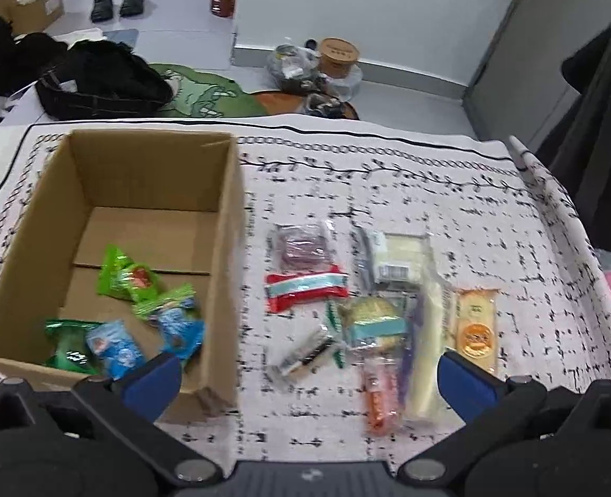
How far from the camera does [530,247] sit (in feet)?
1.294

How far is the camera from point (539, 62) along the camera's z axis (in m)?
0.963

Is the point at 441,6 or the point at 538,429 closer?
the point at 538,429

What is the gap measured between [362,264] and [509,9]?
1.314 metres

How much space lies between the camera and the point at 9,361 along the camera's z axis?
170mm

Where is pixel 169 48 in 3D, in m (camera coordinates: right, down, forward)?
(-0.516, -0.761, 1.286)

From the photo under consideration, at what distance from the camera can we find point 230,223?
26.7 centimetres

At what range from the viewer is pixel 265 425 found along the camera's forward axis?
269 mm

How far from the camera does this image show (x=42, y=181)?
24.6cm

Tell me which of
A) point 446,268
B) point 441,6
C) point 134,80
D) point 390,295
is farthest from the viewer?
point 441,6

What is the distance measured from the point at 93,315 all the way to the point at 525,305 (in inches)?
16.10

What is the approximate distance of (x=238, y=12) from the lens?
114.1 cm

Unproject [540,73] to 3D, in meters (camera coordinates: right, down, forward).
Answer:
(0.723, -0.549, 0.968)

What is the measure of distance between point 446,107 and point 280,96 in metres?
0.654

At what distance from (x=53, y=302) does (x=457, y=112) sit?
147.9 centimetres

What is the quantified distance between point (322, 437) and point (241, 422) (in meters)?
0.062

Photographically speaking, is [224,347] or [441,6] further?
[441,6]

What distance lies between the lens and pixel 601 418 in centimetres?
6.9

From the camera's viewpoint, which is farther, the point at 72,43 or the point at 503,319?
the point at 72,43

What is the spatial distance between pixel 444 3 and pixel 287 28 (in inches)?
21.78

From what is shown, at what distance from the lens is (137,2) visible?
54.71 inches

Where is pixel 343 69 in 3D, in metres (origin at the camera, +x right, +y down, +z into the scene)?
(0.121, -0.578, 1.166)

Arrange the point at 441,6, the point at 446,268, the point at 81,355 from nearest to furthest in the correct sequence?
1. the point at 81,355
2. the point at 446,268
3. the point at 441,6
